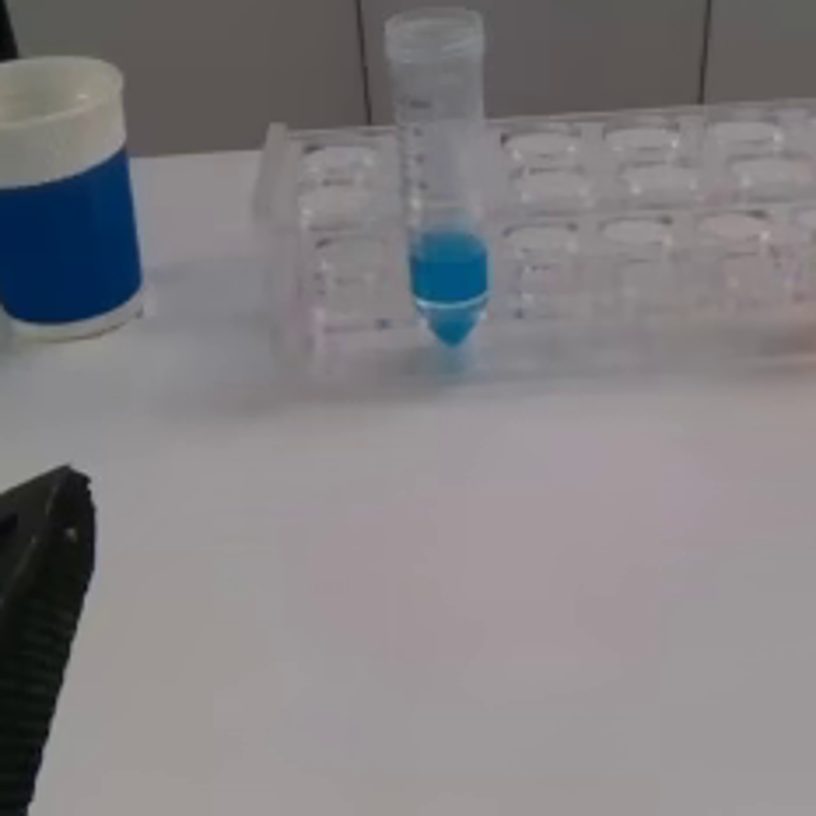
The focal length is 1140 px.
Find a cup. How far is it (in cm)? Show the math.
Pixel: (61, 201)
Edge pixels: (12, 61), (41, 336)
Span in pixels = √((41 - 12)² + (336 - 61)²) = 277 px
True span ≈ 10.7 cm
Distance from the camera = focal length · true span / span in pixels = 1140 · 10.7 / 277 = 44.0 cm
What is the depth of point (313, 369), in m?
0.424
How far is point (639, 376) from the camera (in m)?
0.414
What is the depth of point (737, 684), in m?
0.301
